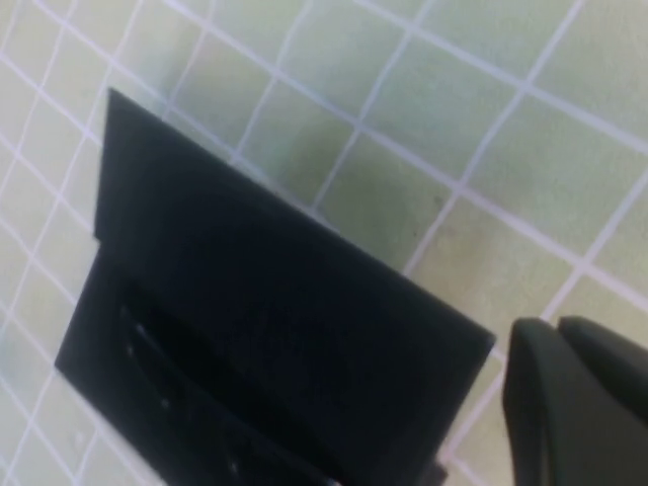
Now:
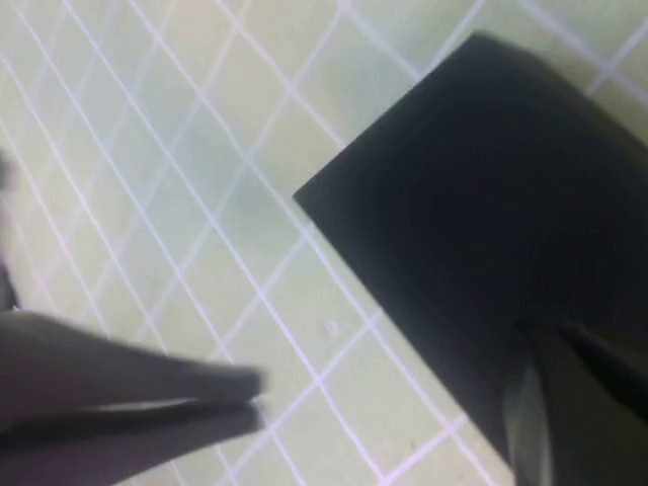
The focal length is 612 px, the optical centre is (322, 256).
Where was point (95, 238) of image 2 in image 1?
out of view
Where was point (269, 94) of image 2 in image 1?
[30, 263]
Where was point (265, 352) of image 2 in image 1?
[44, 469]
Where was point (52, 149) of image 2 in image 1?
out of view
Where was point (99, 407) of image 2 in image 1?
out of view
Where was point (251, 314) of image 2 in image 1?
[32, 439]
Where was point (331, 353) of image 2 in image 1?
[88, 457]
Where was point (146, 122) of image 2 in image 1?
out of view
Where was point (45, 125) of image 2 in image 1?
out of view
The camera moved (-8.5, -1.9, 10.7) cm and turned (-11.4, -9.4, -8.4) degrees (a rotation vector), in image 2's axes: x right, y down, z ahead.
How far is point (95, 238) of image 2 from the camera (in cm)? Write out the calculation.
In image 1: out of view, so can't triangulate
Depth by eye ≈ 41.8 cm
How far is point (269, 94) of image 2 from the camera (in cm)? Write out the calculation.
In image 1: (30, 263)
Lens distortion: small
Corrected for the turn = (30, 263) rotated by (11.4, 9.4, 8.4) degrees = (151, 109)
Parallax in x = 151 − 269 = -118 px
Pixels from centre = 151 − 322 = -171 px
Depth = (focal length × move right − pixels from centre × move ahead) / parallax = (612 × (-8.5) − (-171) × 10.7) / (-118) = (-5202 − (-1829.7)) / (-118) = -3372.3 / (-118) = 28.6 cm
